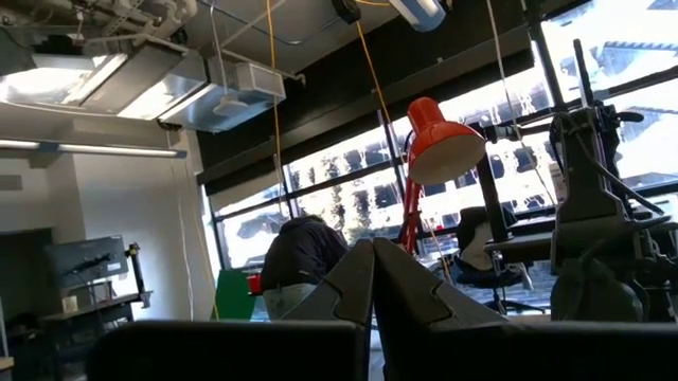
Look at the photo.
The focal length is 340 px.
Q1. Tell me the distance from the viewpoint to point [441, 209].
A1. 344 cm

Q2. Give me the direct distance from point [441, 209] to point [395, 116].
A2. 103 cm

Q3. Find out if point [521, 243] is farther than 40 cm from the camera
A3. yes

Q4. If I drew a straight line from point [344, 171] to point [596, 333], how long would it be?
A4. 376 cm

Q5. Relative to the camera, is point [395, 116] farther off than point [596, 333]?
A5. yes

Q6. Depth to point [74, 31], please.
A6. 221 cm

